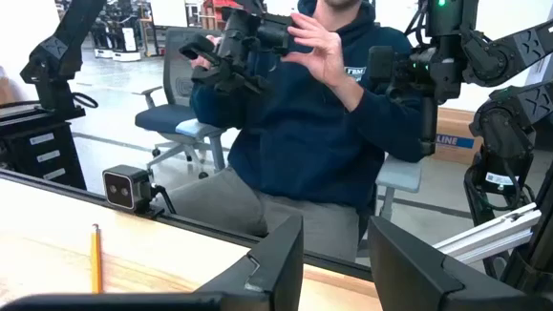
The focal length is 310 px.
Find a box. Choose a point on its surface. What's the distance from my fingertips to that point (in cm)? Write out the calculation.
Where the fingertips would meet: pixel (337, 228), depth ≈ 11.0 cm
Box: pixel (457, 147), depth ≈ 214.3 cm
Ahead = object depth - fingertip depth = 214.3 - 11.0 = 203.3 cm
Right of the fingertips ≈ 102.5 cm
Down from the fingertips ≈ -20.8 cm
Straight-line distance = √(ahead² + right² + down²) = √(203.3² + 102.5² + (-20.8)²) = 228.6 cm
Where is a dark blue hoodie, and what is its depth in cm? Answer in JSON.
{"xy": [307, 155], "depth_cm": 58.3}
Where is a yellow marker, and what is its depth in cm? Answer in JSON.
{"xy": [96, 239], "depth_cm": 36.8}
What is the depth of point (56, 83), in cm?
66.3
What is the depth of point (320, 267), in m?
0.348
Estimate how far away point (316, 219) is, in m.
0.579
